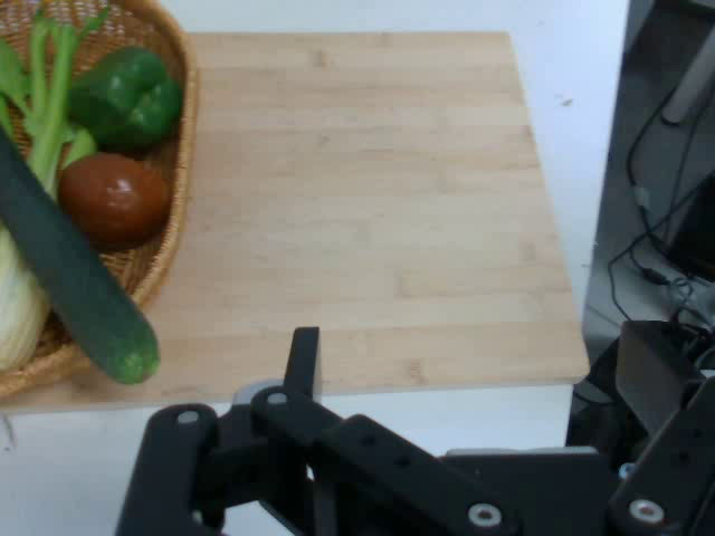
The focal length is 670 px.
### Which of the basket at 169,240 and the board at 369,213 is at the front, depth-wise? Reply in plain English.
Pretty sure it's the basket.

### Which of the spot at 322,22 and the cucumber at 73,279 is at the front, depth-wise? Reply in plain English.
Pretty sure it's the cucumber at 73,279.

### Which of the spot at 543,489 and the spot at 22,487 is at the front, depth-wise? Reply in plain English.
Pretty sure it's the spot at 543,489.

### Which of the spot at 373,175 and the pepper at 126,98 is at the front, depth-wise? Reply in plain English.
Pretty sure it's the pepper at 126,98.

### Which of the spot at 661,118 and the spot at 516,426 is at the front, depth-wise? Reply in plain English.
Pretty sure it's the spot at 516,426.

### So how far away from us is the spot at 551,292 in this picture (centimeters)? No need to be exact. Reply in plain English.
Roughly 54 cm.

